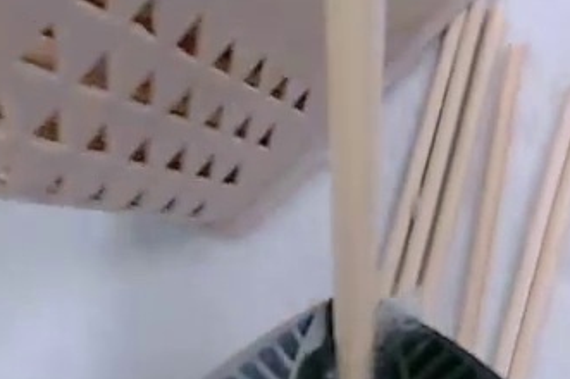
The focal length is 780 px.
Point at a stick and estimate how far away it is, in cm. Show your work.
Pixel: (495, 24)
Edge pixels: (425, 309), (498, 9)
Size in pixels = sqrt((498 - 425)**2 + (309 - 9)**2) = 309 px
True size ~ 10.1 cm
Depth = focal length * true size / size in pixels = 780 * 10.1 / 309 = 25.5 cm
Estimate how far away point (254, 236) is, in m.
0.274
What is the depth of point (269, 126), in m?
0.230
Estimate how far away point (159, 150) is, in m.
0.196
